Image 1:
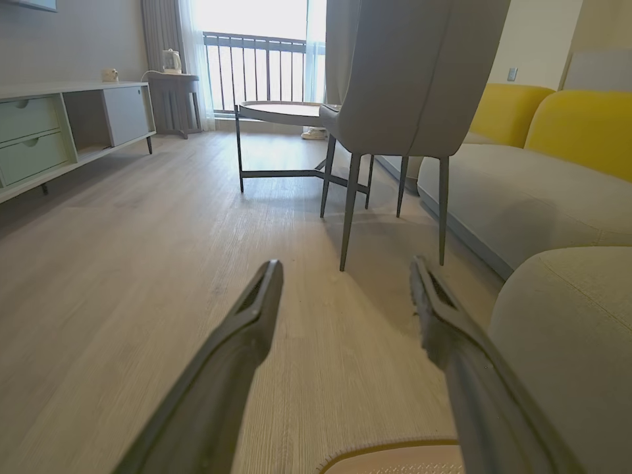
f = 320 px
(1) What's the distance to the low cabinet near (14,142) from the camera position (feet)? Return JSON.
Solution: {"estimate_ft": 4.5}
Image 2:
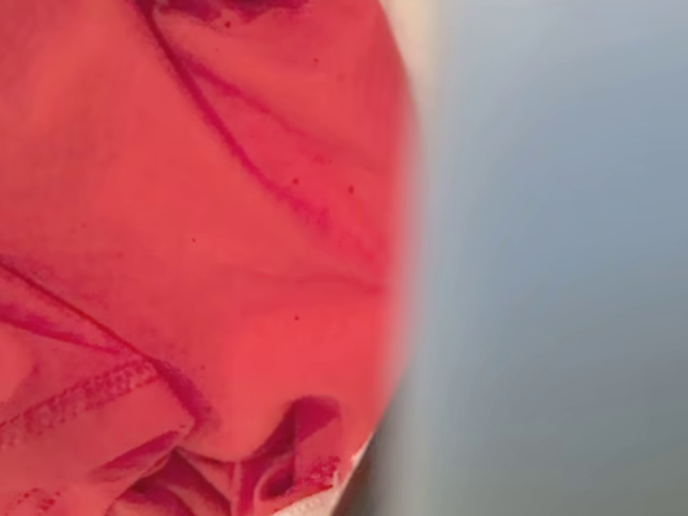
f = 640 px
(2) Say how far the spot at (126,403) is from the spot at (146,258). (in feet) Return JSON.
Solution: {"estimate_ft": 0.1}
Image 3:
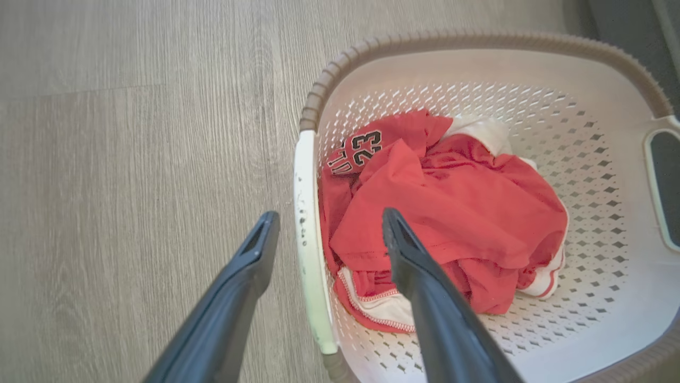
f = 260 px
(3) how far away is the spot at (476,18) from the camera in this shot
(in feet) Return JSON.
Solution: {"estimate_ft": 1.3}
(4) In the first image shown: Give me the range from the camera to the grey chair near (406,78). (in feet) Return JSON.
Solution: {"estimate_ft": 2.8}
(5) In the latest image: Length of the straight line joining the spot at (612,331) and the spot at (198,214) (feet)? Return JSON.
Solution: {"estimate_ft": 1.3}
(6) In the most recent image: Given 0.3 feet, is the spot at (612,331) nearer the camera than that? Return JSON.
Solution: {"estimate": false}
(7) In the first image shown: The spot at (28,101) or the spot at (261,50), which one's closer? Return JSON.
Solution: {"estimate": "spot at (28,101)"}
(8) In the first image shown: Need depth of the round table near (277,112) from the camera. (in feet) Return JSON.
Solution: {"estimate_ft": 5.0}
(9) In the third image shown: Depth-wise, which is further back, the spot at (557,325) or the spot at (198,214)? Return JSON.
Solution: {"estimate": "spot at (198,214)"}
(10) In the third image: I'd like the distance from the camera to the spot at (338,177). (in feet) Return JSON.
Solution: {"estimate_ft": 0.8}
